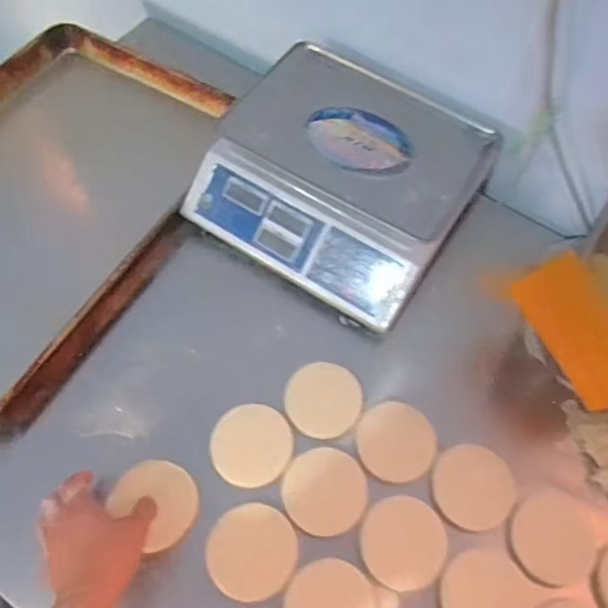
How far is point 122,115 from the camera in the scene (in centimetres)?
102.6

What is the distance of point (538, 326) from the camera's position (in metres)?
0.67

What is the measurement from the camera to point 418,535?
0.64 meters

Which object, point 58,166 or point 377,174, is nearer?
point 377,174

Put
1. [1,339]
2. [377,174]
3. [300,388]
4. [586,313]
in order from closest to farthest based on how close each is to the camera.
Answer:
1. [586,313]
2. [300,388]
3. [377,174]
4. [1,339]

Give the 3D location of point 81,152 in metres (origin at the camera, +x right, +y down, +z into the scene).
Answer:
(-0.397, -0.271, 1.022)

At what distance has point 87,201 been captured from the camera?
1.05 m

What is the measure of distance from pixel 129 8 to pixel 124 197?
1026mm

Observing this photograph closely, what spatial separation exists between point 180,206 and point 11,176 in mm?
364

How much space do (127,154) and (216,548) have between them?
727 mm

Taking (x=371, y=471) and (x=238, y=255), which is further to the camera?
(x=238, y=255)

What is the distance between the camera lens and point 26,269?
1.00 metres

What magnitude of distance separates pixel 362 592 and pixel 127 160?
0.82 meters

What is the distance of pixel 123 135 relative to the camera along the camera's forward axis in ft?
3.41

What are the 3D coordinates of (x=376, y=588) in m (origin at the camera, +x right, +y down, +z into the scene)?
(0.078, 0.307, 0.619)

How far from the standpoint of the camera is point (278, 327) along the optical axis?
2.523 ft

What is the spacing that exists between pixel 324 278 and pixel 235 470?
0.27m

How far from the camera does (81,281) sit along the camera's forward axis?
1.06 m

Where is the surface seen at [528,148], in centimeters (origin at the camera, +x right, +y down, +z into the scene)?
(31.2, -21.6, 79.5)

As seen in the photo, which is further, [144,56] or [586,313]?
[144,56]

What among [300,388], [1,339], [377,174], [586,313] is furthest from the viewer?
[1,339]

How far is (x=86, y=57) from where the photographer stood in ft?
3.20

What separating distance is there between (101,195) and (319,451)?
2.181 ft
